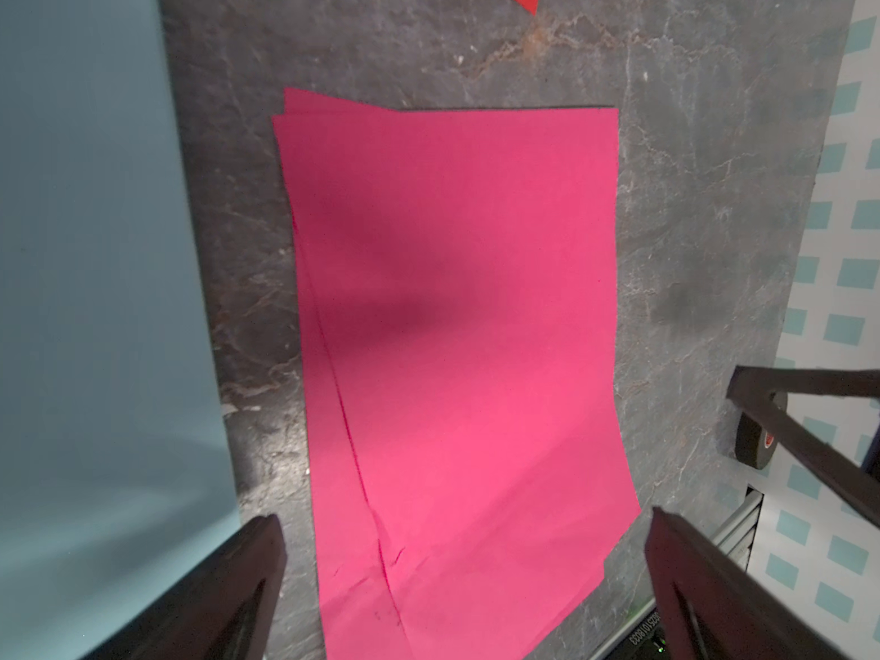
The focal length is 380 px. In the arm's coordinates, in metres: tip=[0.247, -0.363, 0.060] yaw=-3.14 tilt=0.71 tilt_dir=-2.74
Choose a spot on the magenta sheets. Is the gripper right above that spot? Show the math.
Magenta sheets: at (458, 322)
Spot straight below the gripper: (377, 462)
Offset right in the picture ≈ 0.034 m
Offset up in the picture ≈ 0.042 m
Picture right, in the arm's axes = (cos(yaw), sin(yaw)) = (cos(-3.14), sin(-3.14)) = (-1.000, -0.002)
Picture up, in the arm's axes = (-sin(yaw), cos(yaw)) = (0.002, -1.000)
Move = offset right × picture right + offset up × picture up = 0.034 × (-1.000, -0.002) + 0.042 × (0.002, -1.000) = (-0.034, -0.042) m
Goal = tip + move = (0.247, -0.363) + (-0.034, -0.042) = (0.213, -0.405) m
Distance to move = √((-0.034)² + (-0.042)²) = 0.054 m
Lined up (within 0.02 m)? 0.054 ≥ 0.02, so no
